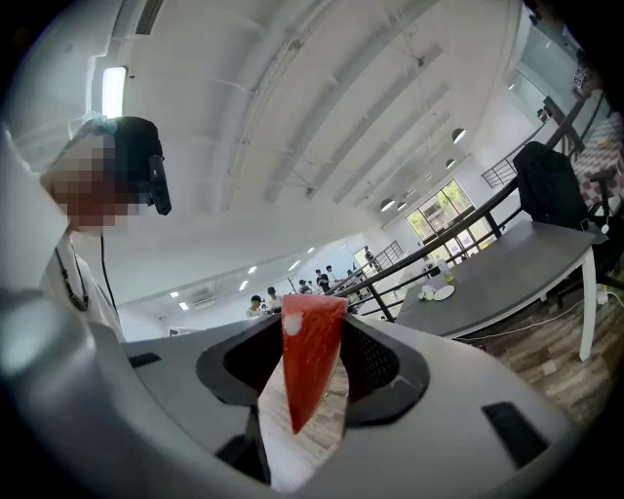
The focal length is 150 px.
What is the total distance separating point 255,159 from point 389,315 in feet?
10.52

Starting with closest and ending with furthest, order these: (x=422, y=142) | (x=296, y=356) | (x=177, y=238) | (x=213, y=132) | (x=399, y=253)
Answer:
(x=296, y=356) → (x=213, y=132) → (x=177, y=238) → (x=422, y=142) → (x=399, y=253)

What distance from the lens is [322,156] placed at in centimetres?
335.1

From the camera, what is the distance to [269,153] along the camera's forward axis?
2441mm

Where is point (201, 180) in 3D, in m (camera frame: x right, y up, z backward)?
(-1.797, 1.033, -1.957)

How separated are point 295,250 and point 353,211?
3818mm

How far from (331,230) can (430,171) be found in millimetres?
5492

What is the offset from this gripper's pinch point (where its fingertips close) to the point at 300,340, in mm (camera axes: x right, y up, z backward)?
(0, -7, 25)

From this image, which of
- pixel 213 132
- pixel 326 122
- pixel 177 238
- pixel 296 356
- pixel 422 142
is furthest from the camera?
pixel 422 142

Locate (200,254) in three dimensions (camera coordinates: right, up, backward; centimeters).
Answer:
(-185.2, -17.7, -210.4)

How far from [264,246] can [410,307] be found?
2670 millimetres

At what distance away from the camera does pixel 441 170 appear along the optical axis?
4848 millimetres

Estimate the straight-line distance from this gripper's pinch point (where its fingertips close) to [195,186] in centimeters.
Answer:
292.0

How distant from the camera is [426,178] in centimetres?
525.9

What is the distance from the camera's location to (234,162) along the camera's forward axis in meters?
1.89

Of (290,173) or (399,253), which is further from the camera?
(399,253)

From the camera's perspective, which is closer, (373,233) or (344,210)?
(344,210)

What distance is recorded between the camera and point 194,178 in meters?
1.87

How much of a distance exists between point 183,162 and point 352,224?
534.0 centimetres

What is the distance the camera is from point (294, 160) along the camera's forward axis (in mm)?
2767

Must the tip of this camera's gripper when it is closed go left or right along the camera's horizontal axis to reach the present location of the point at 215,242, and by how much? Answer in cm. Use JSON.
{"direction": "left", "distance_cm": 170.4}

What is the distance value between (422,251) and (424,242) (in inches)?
280.66

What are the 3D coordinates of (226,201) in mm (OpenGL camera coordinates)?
(-1604, 810, -2492)

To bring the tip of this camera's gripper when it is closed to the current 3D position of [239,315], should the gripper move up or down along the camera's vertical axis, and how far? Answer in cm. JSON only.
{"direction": "down", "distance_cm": 303.4}

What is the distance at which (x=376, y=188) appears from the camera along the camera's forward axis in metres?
5.62

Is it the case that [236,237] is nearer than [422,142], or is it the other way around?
[236,237]

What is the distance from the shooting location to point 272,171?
2846 mm
